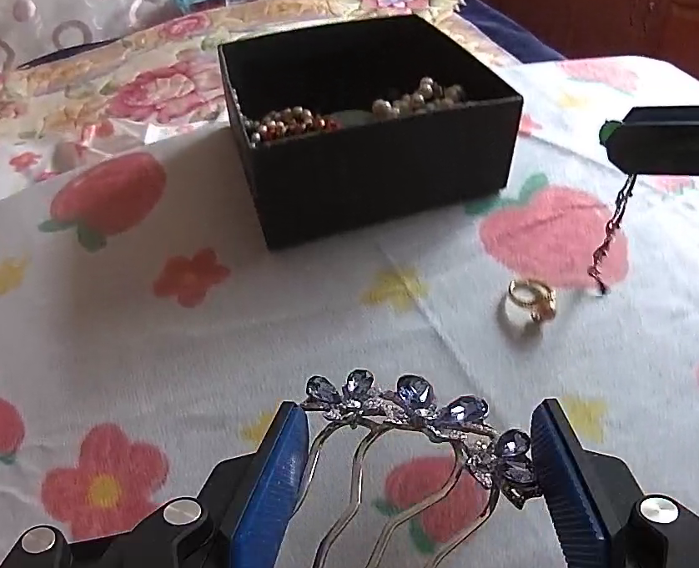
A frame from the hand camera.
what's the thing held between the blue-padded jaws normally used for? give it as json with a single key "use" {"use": "holding or decorating hair"}
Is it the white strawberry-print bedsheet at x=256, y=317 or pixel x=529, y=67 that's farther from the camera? Pixel x=529, y=67
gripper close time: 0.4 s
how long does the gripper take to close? the gripper takes 0.4 s to close.
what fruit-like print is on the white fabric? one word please strawberries
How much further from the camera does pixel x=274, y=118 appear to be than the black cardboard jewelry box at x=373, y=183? Approximately 2.6 in
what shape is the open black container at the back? square, box-like
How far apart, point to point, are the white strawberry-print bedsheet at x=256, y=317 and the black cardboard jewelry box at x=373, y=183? Approximately 3.0 in
